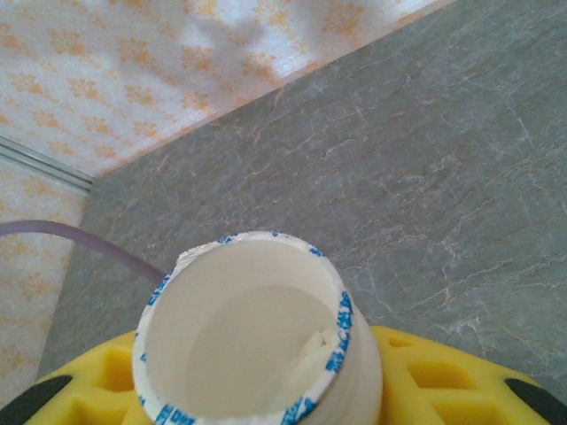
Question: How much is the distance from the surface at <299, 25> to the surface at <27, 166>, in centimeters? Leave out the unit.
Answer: 67

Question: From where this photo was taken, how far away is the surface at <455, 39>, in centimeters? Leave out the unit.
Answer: 39

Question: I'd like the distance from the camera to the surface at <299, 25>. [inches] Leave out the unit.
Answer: 19

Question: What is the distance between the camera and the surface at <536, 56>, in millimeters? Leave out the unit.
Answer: 332

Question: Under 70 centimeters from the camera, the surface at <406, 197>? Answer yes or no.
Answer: yes

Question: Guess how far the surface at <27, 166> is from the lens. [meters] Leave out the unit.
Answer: 0.75

